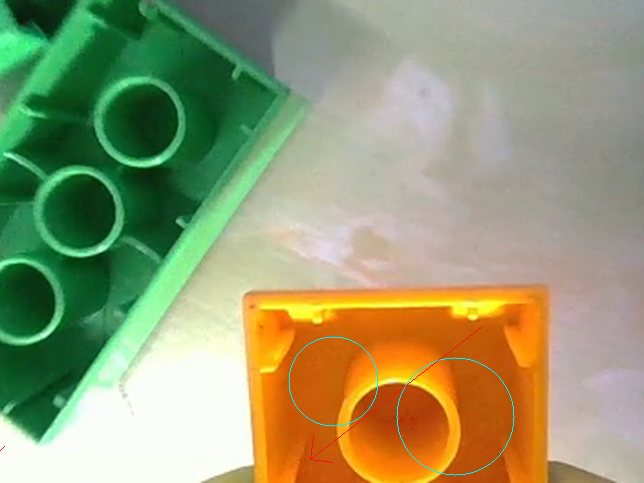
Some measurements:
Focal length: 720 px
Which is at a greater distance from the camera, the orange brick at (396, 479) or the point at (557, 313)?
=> point at (557, 313)
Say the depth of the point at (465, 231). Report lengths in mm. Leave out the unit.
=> 120
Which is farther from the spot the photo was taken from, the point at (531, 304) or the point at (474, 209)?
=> point at (474, 209)
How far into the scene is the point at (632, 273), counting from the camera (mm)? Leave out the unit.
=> 117
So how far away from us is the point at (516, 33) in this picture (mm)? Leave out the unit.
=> 116
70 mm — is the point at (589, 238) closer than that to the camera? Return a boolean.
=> false
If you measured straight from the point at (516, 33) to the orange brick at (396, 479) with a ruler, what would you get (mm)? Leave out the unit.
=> 76
